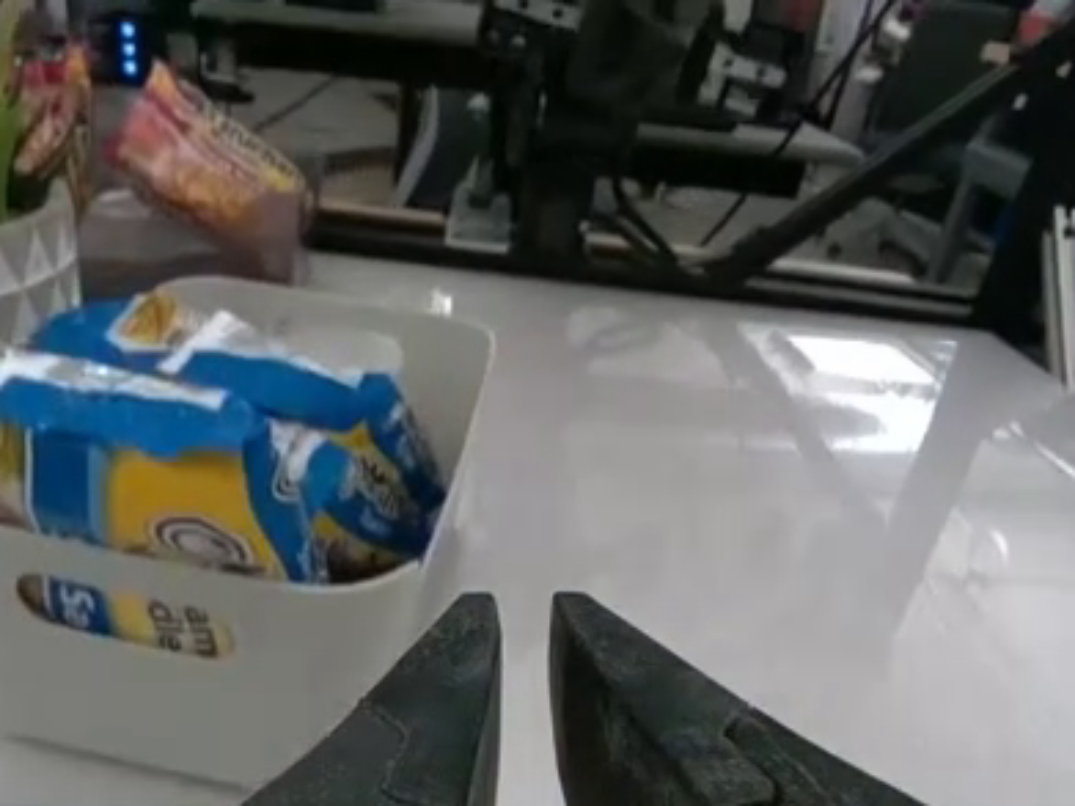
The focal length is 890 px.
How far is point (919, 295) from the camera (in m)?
0.731
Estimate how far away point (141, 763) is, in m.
0.257
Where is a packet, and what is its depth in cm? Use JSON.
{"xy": [199, 166], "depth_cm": 53.6}
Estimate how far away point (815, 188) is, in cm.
104.0
